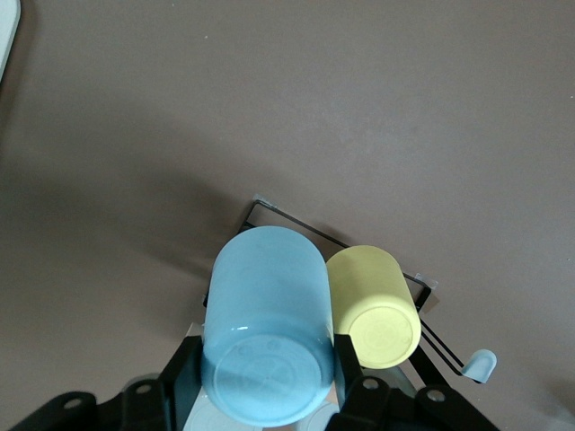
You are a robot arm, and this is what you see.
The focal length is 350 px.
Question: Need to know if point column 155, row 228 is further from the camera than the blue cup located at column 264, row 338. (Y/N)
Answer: Y

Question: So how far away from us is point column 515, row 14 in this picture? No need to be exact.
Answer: 0.35 metres

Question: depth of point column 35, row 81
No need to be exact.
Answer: 0.32 metres

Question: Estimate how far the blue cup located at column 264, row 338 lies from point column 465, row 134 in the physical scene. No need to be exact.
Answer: 0.34 metres

